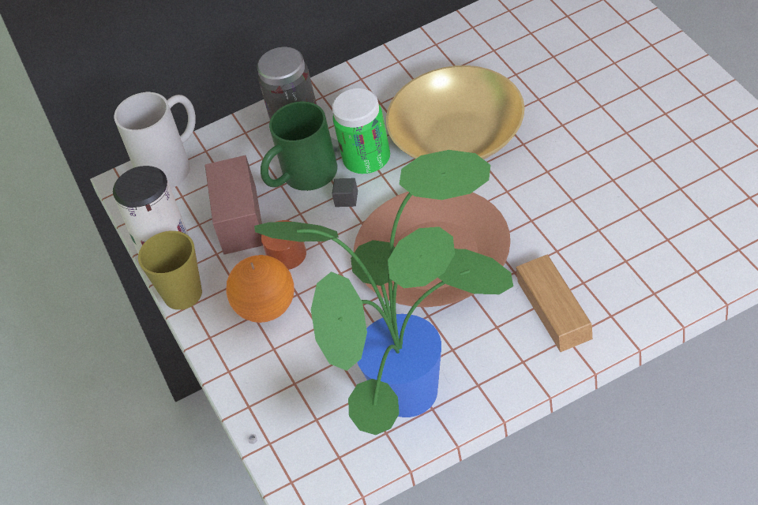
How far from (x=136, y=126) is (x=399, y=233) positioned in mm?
379

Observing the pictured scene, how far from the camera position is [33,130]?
3075 mm

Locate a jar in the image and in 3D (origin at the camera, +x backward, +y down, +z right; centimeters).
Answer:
(361, 131), at (-177.1, -14.8, -2.2)

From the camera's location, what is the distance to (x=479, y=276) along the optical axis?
148.4cm

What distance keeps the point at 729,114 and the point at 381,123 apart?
1.428 feet

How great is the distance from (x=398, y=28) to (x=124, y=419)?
864mm

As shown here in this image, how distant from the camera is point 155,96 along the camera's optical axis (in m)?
1.829

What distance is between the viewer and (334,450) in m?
1.574

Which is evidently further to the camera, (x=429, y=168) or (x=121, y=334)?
(x=121, y=334)

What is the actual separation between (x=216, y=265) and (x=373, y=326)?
28.8 cm

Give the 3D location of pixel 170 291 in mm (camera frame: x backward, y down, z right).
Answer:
(-1699, 46, -245)

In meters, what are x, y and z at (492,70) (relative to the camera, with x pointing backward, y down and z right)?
(-1.865, -0.235, 0.146)

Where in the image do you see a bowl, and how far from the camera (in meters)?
(455, 112), 1.876 meters

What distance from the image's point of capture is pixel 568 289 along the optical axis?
1630mm

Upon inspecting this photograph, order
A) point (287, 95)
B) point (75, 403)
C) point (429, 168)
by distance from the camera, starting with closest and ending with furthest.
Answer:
point (429, 168) < point (287, 95) < point (75, 403)

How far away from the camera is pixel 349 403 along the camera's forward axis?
4.596 feet

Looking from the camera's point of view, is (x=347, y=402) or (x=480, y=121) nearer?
(x=347, y=402)

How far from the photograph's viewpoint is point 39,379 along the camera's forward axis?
2.635 m

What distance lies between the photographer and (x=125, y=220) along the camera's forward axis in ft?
5.657
